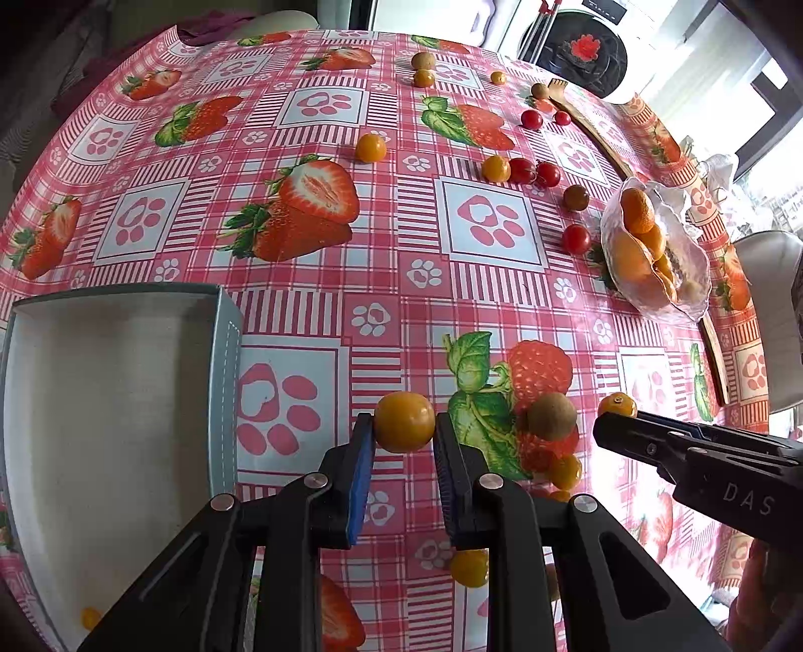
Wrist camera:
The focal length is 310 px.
From the image, the width of the yellow-orange tomato at (x=402, y=415) is estimated at 2.2 cm.
Comparing the brown kiwi-like fruit at (x=550, y=415) with the yellow-orange tomato at (x=402, y=415), the object at greater depth is the brown kiwi-like fruit.
In this image, the depth of the small yellow tomato at (x=470, y=564) is roughly 11.6 cm.
